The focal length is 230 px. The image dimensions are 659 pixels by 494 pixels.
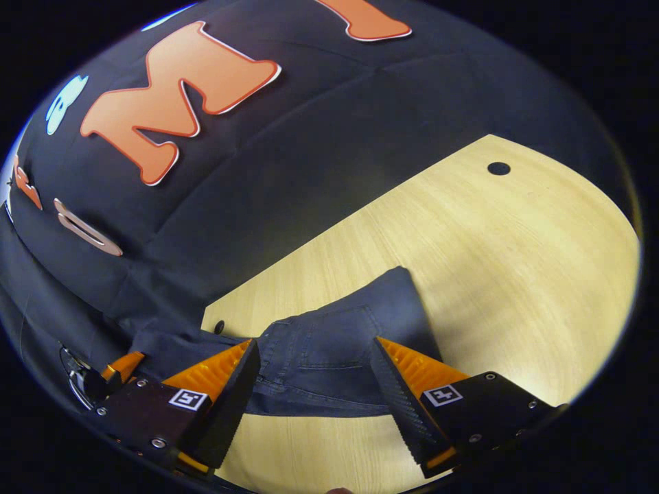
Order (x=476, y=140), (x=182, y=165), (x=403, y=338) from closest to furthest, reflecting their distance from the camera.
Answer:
(x=403, y=338)
(x=182, y=165)
(x=476, y=140)

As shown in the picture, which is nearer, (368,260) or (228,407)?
(228,407)

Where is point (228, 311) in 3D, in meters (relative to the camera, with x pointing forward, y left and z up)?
(0.618, 0.317, -0.232)

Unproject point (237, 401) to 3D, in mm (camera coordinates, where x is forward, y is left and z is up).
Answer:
(78, 45, -90)

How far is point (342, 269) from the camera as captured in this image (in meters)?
0.460

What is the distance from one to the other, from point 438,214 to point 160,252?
2.365ft

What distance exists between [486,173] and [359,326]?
44.4cm

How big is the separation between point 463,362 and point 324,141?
0.487m

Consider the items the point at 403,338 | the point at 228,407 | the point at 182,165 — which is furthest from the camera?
the point at 182,165

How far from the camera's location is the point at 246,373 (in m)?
0.102

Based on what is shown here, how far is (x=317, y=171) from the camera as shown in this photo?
45.1 centimetres

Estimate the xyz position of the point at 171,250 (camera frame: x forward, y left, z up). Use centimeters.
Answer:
(50.4, 44.5, -0.7)

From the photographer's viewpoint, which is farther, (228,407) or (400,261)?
(400,261)

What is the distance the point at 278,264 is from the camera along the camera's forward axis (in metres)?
0.624

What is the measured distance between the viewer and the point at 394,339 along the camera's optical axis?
0.815 ft

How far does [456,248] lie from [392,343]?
10.68 inches

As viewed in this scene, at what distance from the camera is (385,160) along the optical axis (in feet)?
1.506

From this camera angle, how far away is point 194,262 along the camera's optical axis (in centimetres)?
55.8

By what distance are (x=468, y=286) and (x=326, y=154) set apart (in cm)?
38.3

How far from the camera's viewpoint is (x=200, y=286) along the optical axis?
64.3 centimetres

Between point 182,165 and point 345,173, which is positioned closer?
point 182,165

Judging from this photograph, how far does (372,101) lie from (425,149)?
7.48 inches

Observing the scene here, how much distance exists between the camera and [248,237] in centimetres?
54.3
